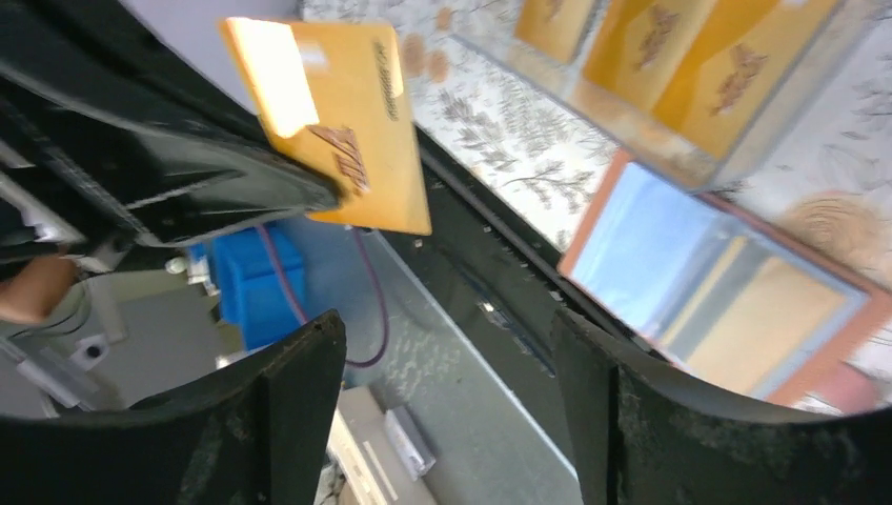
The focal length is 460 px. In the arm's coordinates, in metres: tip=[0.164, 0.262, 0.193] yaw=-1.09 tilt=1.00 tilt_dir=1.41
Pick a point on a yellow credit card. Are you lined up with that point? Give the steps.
Yellow credit card: at (320, 67)
Going straight down, the gripper lands at: (699, 220)
Offset right in the image ≈ -0.028 m
Offset up in the image ≈ 0.076 m
Image right, in the arm's axes = (cos(yaw), sin(yaw)) = (cos(-1.09), sin(-1.09)) = (0.462, -0.887)
Image up, in the arm's axes = (-sin(yaw), cos(yaw)) = (0.887, 0.462)
Move = offset right × image right + offset up × image up = -0.028 × (0.462, -0.887) + 0.076 × (0.887, 0.462) = (0.054, 0.060) m
New position = tip + move = (0.164, 0.262) + (0.054, 0.060) = (0.218, 0.322) m
Distance to move = √(0.054² + 0.060²) = 0.081 m
Lined up (within 0.02 m)? 0.081 ≥ 0.02, so no
